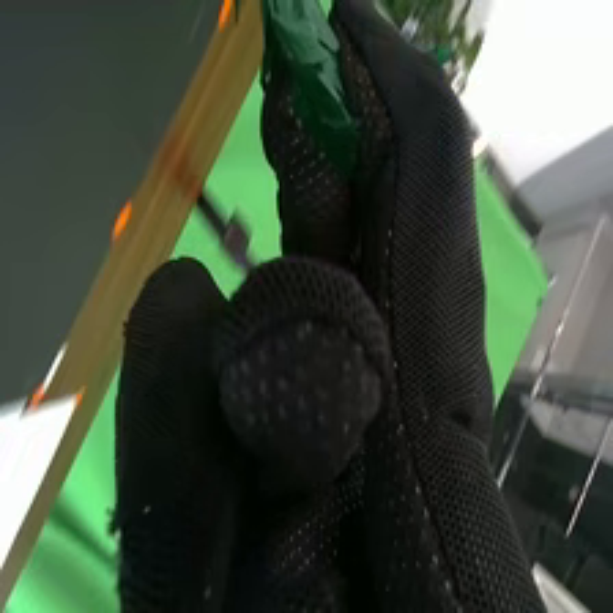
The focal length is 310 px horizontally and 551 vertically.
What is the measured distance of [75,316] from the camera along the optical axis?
0.287m

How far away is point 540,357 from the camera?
2.871 m

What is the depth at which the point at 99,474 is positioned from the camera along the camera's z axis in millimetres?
1274

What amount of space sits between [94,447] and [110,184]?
4.318ft

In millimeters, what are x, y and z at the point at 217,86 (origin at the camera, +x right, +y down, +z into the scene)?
(-103, -138, 346)

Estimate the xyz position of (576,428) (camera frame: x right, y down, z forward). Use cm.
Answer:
(216.3, 56.6, 248.4)

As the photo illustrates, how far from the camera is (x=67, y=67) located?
17.5 cm

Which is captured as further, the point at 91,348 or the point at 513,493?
the point at 513,493

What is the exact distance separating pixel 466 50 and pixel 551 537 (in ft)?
8.531

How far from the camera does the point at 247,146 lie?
1319 mm

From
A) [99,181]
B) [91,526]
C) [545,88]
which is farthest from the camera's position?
[545,88]

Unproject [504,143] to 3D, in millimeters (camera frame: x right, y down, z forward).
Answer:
(2261, -1045, 3545)

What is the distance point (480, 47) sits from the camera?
10.466 feet

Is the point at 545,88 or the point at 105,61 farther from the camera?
the point at 545,88

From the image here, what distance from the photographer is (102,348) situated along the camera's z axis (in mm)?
363

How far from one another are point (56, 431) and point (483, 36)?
384.0 cm

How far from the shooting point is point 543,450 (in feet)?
8.473

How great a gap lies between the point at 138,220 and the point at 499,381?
1.516m

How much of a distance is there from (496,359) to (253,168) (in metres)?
1.185

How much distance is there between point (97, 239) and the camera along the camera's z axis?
26.7 centimetres

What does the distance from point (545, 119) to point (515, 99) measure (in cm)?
30.1

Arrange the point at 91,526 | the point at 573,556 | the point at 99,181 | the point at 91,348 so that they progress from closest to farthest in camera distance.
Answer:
the point at 99,181
the point at 91,348
the point at 91,526
the point at 573,556
